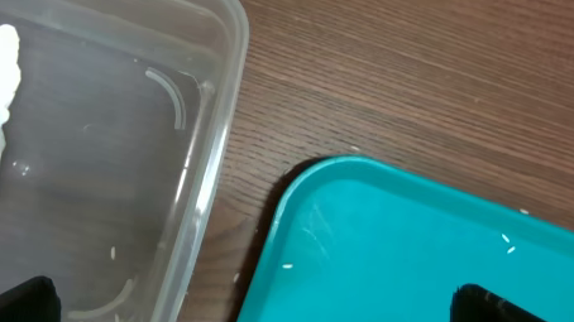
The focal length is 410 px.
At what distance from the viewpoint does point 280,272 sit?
0.826 feet

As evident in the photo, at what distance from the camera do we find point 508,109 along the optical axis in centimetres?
29.4

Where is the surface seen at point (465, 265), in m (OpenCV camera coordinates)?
(0.117, 0.069, 0.279)

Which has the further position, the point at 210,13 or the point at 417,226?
the point at 417,226

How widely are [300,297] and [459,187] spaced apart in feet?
0.423

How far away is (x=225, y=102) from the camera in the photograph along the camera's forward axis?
24.8cm

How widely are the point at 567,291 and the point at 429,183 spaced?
0.130 meters

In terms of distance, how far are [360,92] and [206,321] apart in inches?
6.77

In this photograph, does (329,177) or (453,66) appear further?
(453,66)

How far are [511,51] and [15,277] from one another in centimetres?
34.8

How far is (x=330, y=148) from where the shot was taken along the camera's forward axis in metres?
0.264

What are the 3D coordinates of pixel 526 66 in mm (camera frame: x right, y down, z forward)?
(168, -67, 298)

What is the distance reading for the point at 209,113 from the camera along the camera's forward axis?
0.247 m

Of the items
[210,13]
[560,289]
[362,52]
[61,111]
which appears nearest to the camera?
[61,111]

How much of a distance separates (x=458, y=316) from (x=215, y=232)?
172 millimetres

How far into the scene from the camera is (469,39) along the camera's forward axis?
0.949ft

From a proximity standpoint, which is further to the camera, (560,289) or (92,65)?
(560,289)

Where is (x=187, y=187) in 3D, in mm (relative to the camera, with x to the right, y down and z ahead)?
(-59, 16, 242)

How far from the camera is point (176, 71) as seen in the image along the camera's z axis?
0.242 meters

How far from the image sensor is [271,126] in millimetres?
257

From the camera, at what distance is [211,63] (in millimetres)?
248

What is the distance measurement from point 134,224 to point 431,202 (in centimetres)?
18.6

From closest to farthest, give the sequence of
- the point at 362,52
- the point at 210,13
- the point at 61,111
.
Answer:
the point at 61,111 < the point at 210,13 < the point at 362,52
